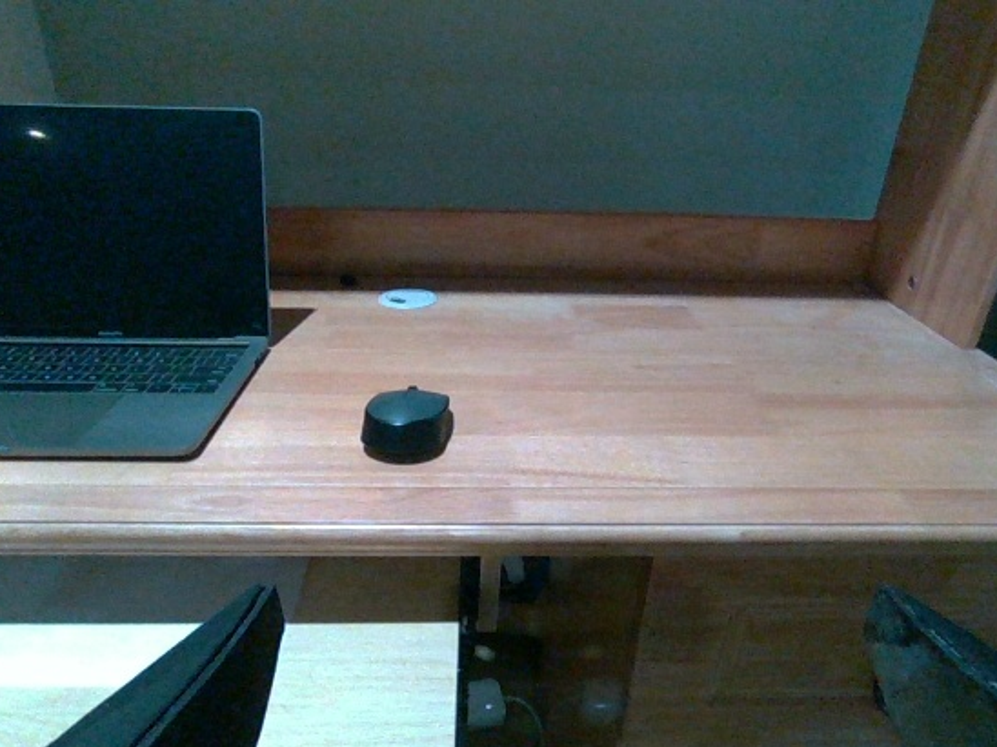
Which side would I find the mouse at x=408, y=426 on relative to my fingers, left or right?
left
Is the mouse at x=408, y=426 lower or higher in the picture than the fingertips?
higher
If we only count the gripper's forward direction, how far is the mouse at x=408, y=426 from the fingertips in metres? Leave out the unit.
0.35
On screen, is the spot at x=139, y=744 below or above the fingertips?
below
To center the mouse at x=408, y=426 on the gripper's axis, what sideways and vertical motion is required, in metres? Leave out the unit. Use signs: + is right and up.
(-0.07, -0.16)
